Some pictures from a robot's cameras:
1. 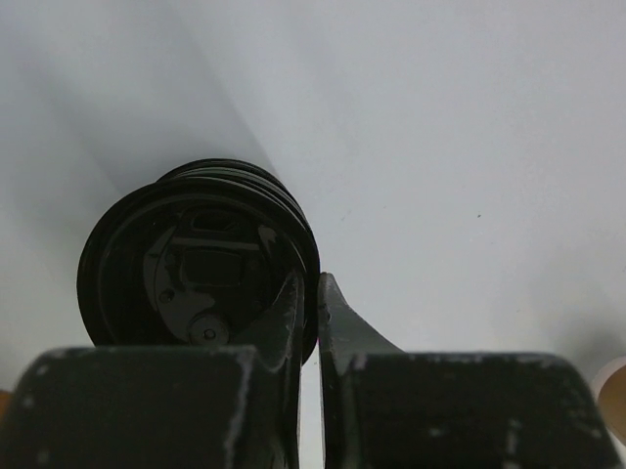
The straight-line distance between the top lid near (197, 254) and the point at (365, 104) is 14.5cm.
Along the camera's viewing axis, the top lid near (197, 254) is 15.8cm out.
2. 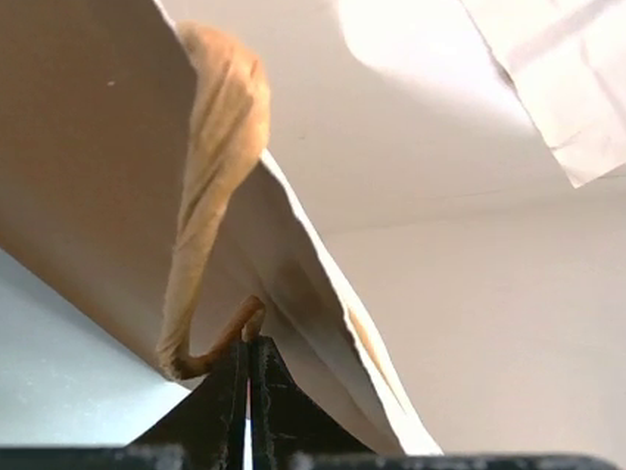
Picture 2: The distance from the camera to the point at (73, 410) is 28.3cm.
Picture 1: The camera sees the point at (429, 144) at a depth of 24.9cm.
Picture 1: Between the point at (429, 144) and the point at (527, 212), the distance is 8.9cm.
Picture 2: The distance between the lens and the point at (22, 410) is 26.8cm.
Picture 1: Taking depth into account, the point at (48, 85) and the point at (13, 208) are 7.7cm apart.
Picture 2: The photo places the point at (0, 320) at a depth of 26.6cm.
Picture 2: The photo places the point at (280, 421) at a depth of 8.8cm.
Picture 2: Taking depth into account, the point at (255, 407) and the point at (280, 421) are 1.1cm apart.
